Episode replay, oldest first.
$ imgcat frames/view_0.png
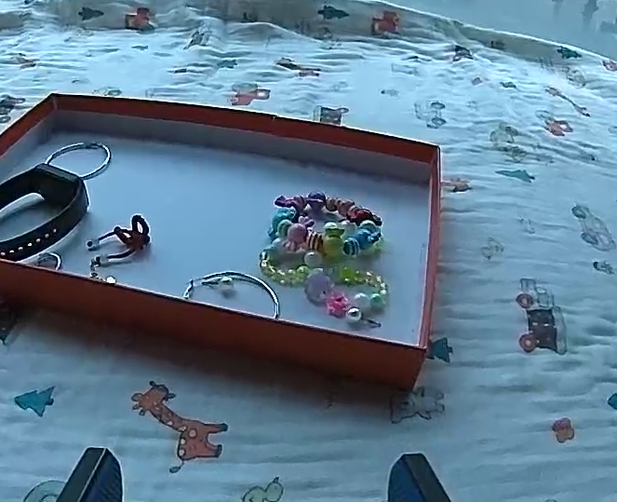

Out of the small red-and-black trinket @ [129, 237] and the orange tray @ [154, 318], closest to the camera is the orange tray.
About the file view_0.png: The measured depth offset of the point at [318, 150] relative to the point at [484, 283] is 7.8cm.
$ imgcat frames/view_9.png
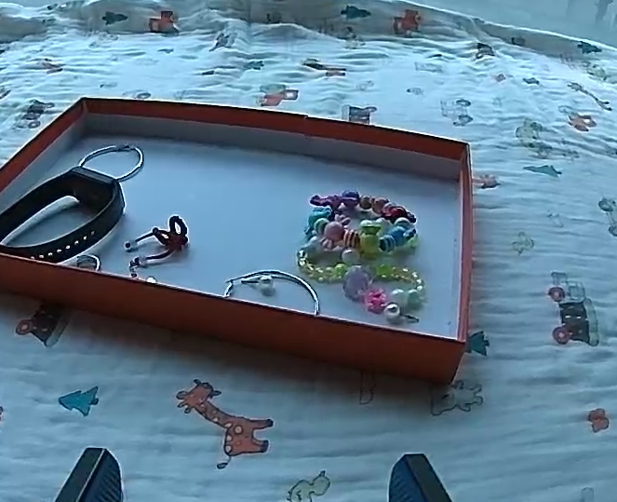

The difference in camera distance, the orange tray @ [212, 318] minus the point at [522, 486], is 4.8cm.
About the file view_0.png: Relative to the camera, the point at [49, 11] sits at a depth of 60.1cm.
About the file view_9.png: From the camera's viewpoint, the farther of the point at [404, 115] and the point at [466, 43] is the point at [466, 43].
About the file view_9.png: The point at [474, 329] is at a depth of 29.0cm.
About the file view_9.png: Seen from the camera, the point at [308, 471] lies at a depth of 22.3cm.
